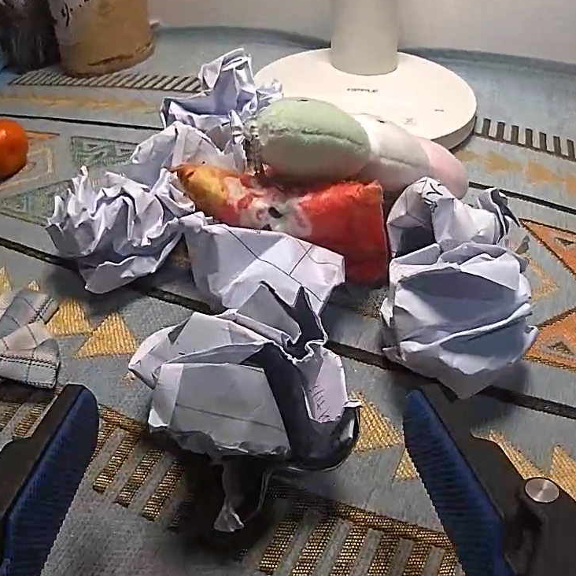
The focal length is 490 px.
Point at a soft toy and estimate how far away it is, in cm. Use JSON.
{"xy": [309, 140], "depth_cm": 17.0}
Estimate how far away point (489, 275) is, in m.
0.14
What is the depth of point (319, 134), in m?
0.17
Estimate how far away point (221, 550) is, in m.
0.13
